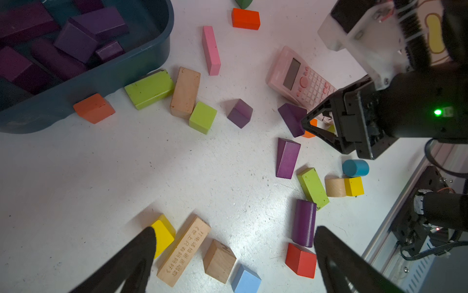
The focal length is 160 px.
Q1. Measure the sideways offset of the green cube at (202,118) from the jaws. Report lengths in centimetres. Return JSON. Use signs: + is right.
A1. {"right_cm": -4.3}

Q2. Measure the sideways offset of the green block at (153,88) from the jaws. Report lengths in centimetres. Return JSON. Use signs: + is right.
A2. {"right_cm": -11.0}

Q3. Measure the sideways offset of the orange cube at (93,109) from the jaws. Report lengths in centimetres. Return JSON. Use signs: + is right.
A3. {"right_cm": -16.1}

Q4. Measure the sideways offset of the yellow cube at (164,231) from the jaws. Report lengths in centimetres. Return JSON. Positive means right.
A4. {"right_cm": -8.0}

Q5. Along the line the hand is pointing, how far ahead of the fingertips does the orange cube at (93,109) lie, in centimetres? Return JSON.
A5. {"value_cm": 12.1}

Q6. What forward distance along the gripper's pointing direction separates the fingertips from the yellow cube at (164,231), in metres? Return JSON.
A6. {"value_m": 0.062}

